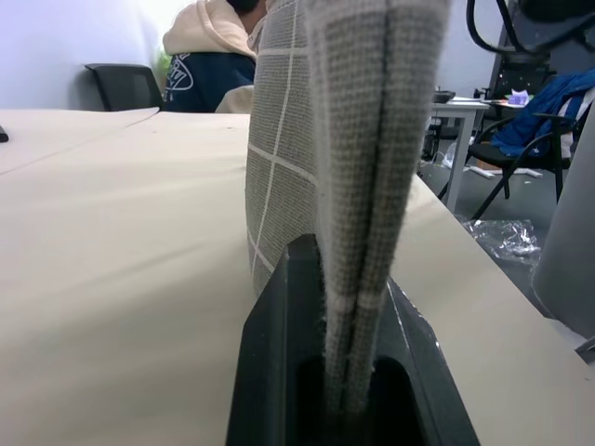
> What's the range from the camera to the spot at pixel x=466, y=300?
19.1cm from the camera.
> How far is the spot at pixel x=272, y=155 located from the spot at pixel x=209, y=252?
About 12.4cm apart.
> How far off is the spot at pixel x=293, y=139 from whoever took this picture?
It's about 10.3cm away.
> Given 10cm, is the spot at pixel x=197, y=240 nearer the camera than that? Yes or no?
no
